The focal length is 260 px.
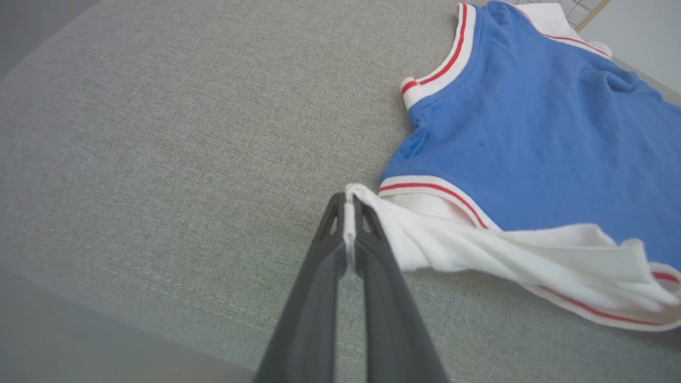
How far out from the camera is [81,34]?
183mm

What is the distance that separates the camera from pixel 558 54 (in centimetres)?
24.7

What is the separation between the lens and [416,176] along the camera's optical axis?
0.536ft

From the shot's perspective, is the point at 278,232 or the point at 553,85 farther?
the point at 553,85

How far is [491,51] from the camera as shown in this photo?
23.2cm

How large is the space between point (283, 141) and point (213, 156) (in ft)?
0.143

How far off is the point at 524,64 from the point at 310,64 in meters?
0.194

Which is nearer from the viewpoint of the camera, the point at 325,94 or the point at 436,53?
the point at 325,94

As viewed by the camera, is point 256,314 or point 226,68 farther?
point 226,68

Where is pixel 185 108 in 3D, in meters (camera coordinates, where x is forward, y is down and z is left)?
(0.169, -0.048, 0.100)

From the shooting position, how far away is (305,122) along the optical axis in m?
0.176

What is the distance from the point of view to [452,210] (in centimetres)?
16.0

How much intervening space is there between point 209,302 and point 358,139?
13.1 centimetres

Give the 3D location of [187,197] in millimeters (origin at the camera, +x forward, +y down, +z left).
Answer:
(150, 9, 87)

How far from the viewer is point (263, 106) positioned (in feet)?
0.579

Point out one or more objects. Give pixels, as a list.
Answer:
- white sleeve [478,249]

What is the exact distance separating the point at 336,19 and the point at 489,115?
149 millimetres

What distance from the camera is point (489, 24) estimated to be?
0.247 m
